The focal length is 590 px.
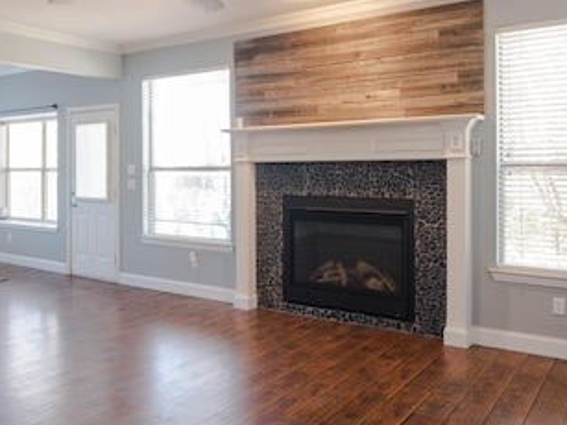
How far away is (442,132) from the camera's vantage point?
15.0ft

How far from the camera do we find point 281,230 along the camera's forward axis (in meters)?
5.49

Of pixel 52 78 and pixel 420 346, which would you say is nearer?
pixel 420 346

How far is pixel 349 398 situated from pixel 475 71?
2560 millimetres

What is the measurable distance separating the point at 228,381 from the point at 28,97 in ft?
18.0

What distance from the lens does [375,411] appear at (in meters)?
3.32

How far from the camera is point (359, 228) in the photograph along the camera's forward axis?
513cm

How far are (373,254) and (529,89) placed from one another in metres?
1.69

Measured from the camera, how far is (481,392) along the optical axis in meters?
3.70

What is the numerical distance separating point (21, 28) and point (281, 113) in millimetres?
2579

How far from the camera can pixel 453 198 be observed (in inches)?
180

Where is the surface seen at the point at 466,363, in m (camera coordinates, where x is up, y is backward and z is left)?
(-0.99, -4.23, -1.18)

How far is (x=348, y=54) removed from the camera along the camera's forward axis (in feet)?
16.5

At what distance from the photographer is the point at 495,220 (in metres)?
4.58

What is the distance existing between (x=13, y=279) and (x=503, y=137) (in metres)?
5.32

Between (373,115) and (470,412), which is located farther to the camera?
(373,115)

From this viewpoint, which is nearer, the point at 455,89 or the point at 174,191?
the point at 455,89

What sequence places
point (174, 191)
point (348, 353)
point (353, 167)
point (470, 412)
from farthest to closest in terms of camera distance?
point (174, 191) → point (353, 167) → point (348, 353) → point (470, 412)

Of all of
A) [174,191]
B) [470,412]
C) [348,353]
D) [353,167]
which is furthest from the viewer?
[174,191]

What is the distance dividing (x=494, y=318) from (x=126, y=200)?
386 cm

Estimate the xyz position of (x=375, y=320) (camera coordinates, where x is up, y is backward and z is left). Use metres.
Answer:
(-0.87, -5.06, -0.72)

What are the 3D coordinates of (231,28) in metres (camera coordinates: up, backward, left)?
(1.77, -5.52, 0.51)

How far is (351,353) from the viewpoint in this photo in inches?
170
